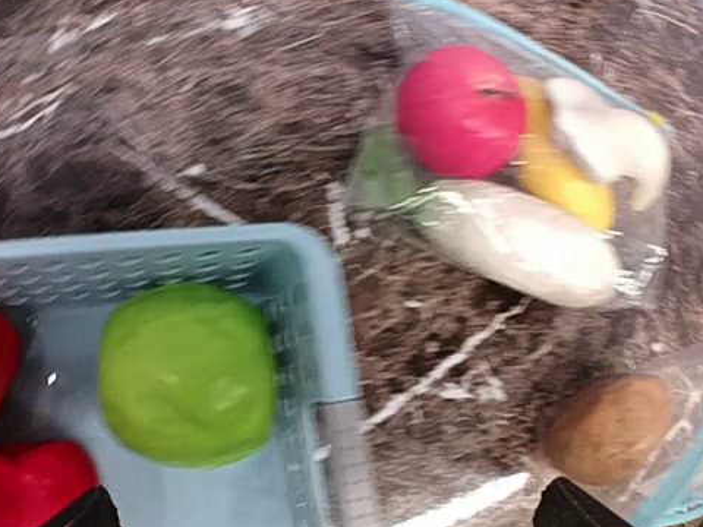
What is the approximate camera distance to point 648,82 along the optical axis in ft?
1.402

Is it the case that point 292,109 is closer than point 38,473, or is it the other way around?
point 38,473

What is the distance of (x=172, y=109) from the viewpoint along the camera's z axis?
0.263 meters

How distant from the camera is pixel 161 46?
270mm

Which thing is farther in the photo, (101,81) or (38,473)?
(101,81)

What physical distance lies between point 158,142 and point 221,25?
0.307 ft

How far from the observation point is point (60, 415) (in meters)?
0.204

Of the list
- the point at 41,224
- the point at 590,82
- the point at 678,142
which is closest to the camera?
the point at 41,224

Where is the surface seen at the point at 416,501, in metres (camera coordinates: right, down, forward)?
(0.037, 0.129, 0.252)

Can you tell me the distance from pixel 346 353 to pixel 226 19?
0.233m

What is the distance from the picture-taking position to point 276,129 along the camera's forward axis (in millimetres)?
280

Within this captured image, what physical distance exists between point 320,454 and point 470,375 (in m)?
0.134

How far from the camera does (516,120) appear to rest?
25.9 centimetres

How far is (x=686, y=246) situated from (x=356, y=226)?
31.3 centimetres

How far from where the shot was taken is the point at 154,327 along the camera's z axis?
0.167 meters

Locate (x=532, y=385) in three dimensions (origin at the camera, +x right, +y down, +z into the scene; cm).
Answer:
(11.3, 7.6, 29.3)

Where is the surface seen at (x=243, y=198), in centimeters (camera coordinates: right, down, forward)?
(-5.8, -3.5, 26.4)

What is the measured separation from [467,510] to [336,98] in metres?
0.257

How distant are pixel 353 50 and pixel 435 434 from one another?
244 millimetres

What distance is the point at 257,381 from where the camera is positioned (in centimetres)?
17.6

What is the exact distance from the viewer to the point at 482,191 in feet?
0.843

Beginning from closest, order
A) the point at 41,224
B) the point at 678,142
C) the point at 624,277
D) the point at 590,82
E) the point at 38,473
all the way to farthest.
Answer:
the point at 38,473
the point at 41,224
the point at 624,277
the point at 590,82
the point at 678,142
